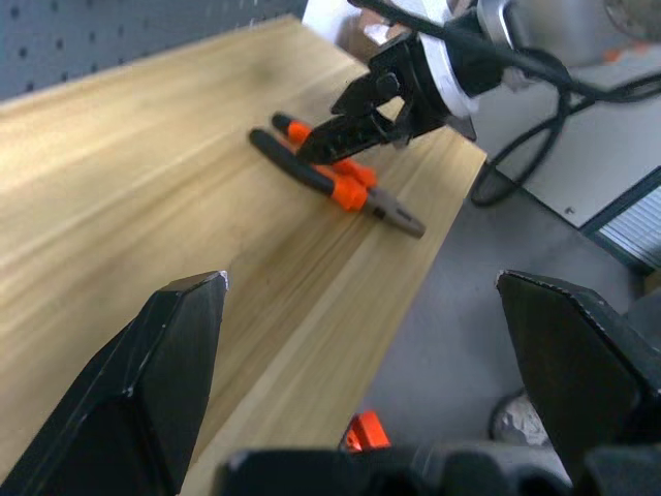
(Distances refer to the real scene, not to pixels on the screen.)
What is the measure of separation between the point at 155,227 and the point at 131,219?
0.54 inches

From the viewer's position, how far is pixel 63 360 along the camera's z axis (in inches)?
7.20

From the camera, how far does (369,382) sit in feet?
0.772

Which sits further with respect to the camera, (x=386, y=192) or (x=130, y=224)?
(x=386, y=192)

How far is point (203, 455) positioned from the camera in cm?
18.5

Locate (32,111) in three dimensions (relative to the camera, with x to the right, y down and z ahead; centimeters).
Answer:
(-18.4, -8.6, 25.0)

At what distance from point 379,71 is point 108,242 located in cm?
19.0

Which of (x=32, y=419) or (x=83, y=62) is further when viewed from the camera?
(x=83, y=62)

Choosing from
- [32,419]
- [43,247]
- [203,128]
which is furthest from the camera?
[203,128]

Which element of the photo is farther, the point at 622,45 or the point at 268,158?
the point at 268,158

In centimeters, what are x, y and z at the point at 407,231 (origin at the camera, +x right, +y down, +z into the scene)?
(6.0, -1.4, 31.8)

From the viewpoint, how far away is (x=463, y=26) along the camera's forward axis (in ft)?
0.784

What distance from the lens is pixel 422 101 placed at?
0.845 ft

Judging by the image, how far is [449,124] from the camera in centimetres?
27.7

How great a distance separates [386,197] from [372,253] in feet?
0.165

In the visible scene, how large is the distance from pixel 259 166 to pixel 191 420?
24.5 centimetres

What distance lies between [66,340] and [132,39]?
0.230 metres

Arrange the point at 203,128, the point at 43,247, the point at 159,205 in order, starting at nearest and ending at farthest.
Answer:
the point at 43,247, the point at 159,205, the point at 203,128

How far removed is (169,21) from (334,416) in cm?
31.8

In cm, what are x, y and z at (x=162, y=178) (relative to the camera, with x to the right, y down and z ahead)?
(-10.7, -4.6, 25.9)

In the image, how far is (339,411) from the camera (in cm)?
21.9

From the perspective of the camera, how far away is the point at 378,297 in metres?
0.275

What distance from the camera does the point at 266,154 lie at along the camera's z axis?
30.8cm
